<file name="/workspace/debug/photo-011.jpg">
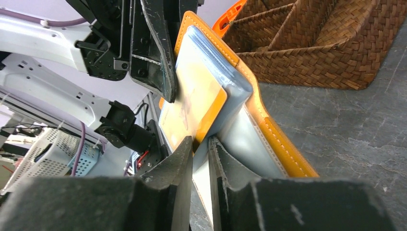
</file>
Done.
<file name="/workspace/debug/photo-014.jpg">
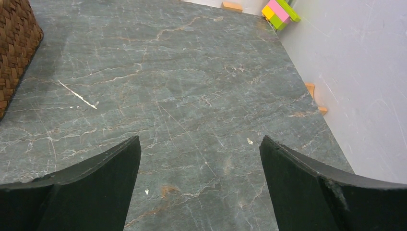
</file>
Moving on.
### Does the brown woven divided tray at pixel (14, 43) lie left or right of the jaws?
Left

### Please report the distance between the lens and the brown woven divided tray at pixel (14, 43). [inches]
9.4 inches

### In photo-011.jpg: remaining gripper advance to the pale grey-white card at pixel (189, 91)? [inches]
1.0 inches

